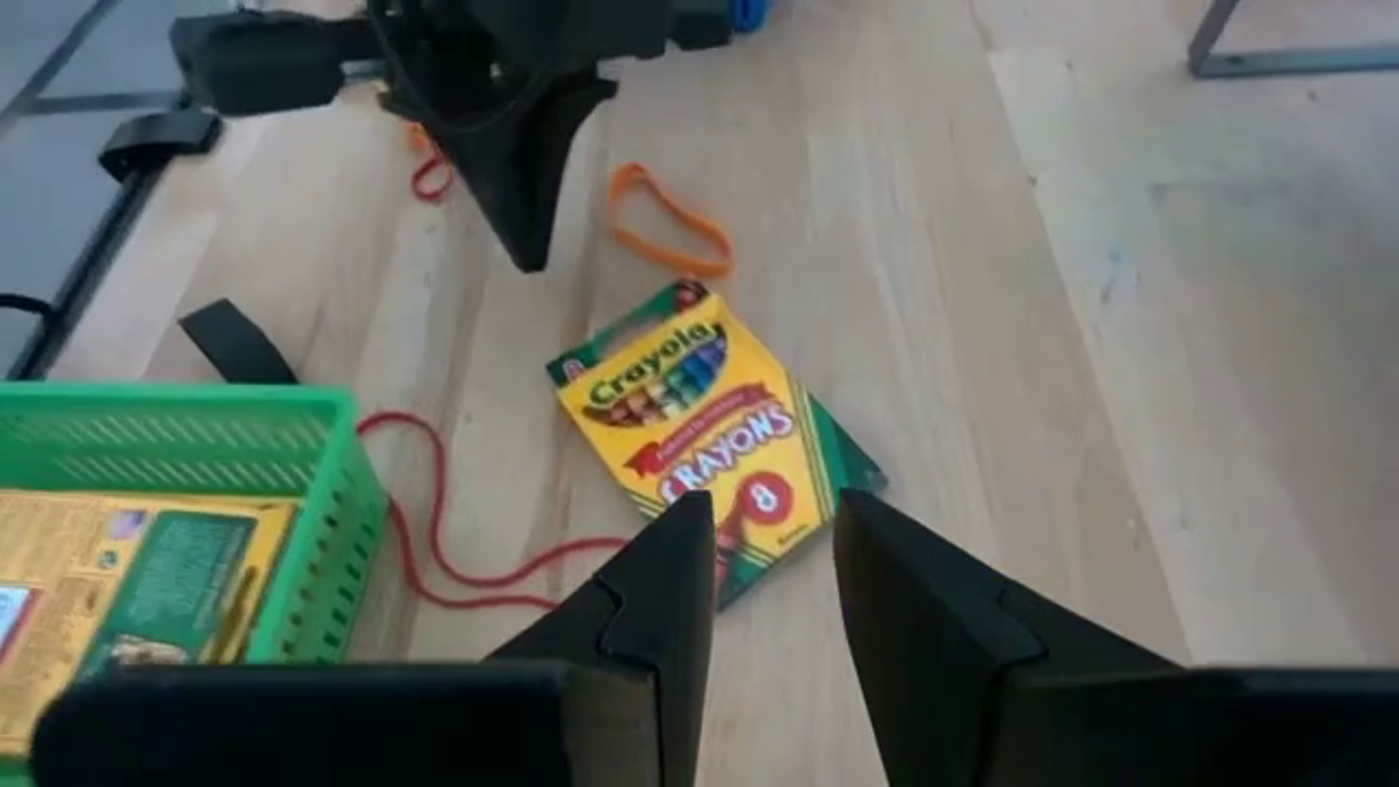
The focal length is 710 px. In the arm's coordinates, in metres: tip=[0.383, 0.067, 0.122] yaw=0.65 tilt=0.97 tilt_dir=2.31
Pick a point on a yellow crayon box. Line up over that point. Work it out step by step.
Yellow crayon box: at (691, 412)
Where the gripper would land: (789, 689)
Gap right in the image ≈ -0.028 m
Gap up in the image ≈ 0.088 m
Image right, in the arm's axes = (cos(yaw), sin(yaw)) = (cos(0.65), sin(0.65)) = (0.796, 0.605)
Image up, in the arm's axes = (-sin(yaw), cos(yaw)) = (-0.605, 0.796)
Move = gap right × image right + gap up × image up = -0.028 × (0.796, 0.605) + 0.088 × (-0.605, 0.796) = (-0.076, 0.053) m
Target = tip + move = (0.383, 0.067) + (-0.076, 0.053) = (0.307, 0.120) m
Distance to move = √((-0.076)² + 0.053²) = 0.093 m
Lined up before the move (within 0.02 m)? 0.093 ≥ 0.02, so no
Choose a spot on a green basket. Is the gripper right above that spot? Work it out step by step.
Green basket: at (103, 438)
Where the gripper would land: (789, 689)
Gap right in the image ≈ -0.214 m
Gap up in the image ≈ 0.069 m
Image right, in the arm's axes = (cos(yaw), sin(yaw)) = (cos(0.65), sin(0.65)) = (0.796, 0.605)
Image up, in the arm's axes = (-sin(yaw), cos(yaw)) = (-0.605, 0.796)
Move = gap right × image right + gap up × image up = -0.214 × (0.796, 0.605) + 0.069 × (-0.605, 0.796) = (-0.212, -0.075) m
Target = tip + move = (0.383, 0.067) + (-0.212, -0.075) = (0.171, -0.008) m
Distance to move = √((-0.212)² + (-0.075)²) = 0.225 m
Lined up (within 0.02 m)? 0.225 ≥ 0.02, so no
